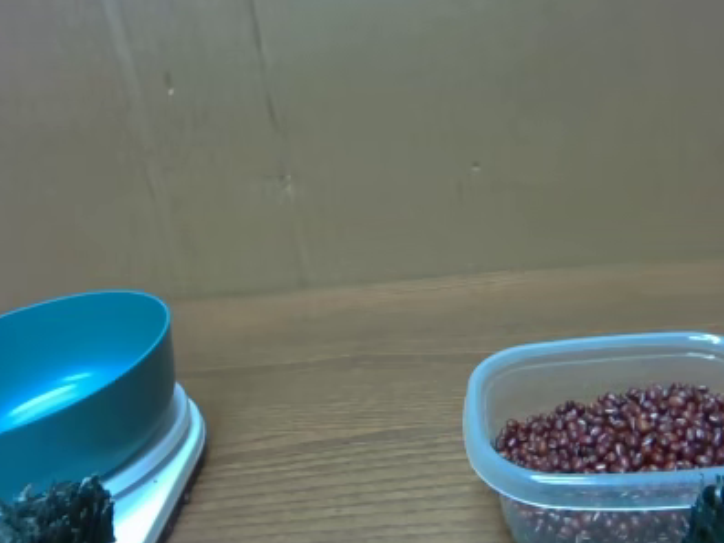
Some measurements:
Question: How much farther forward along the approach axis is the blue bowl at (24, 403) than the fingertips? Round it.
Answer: Around 27 centimetres forward.

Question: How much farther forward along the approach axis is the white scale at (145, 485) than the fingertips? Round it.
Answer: Around 20 centimetres forward.

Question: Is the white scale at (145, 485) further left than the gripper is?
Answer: yes

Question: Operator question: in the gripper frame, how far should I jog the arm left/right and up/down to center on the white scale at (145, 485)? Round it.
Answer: It's 15 centimetres to the left and 18 centimetres down.

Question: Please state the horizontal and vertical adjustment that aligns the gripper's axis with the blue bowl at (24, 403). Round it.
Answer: The sideways and vertical offset from the gripper's axis to the blue bowl at (24, 403) is 27 centimetres to the left and 17 centimetres down.

